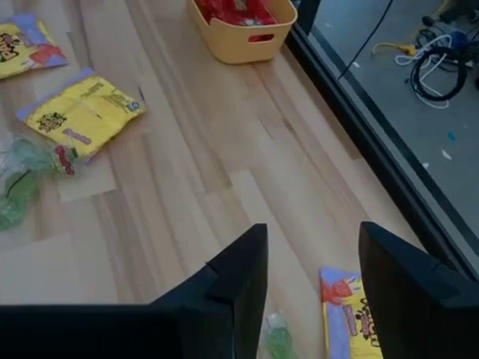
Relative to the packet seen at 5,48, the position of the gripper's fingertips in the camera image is lower.
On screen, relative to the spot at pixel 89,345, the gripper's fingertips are higher.
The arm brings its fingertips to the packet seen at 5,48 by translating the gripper 0.27 m to the left, 0.07 m up and 0.24 m forward.
